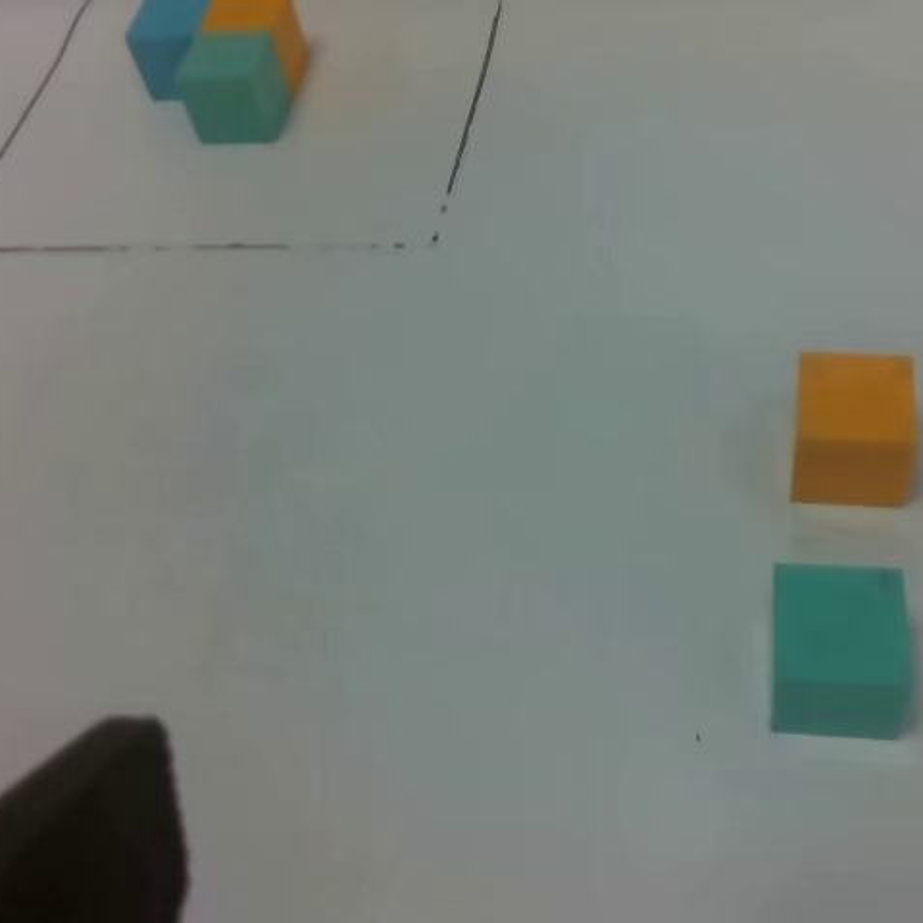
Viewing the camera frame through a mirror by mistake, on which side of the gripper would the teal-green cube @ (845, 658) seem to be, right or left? Left
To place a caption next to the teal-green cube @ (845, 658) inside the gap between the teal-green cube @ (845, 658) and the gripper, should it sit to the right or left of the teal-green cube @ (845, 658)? Left
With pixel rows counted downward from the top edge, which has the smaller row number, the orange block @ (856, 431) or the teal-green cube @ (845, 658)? The orange block
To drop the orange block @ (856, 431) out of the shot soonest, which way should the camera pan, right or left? Left
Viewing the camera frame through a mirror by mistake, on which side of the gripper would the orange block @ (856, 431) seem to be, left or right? Left
